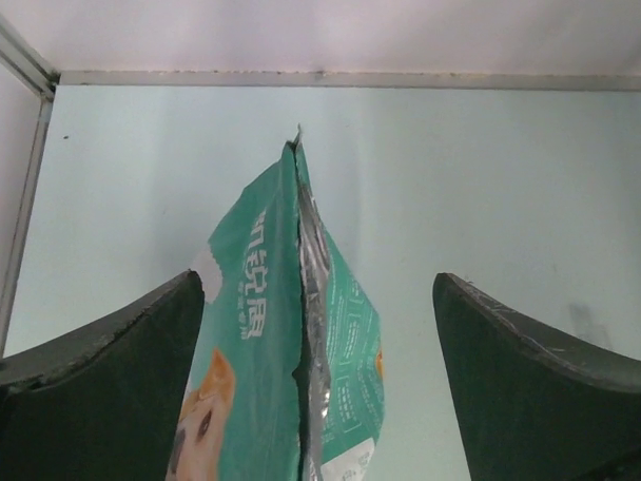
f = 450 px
How far from the tips of my gripper is the dog-food bag at pixel x=282, y=409?
A) 3.2 cm
B) 5.3 cm
Answer: B
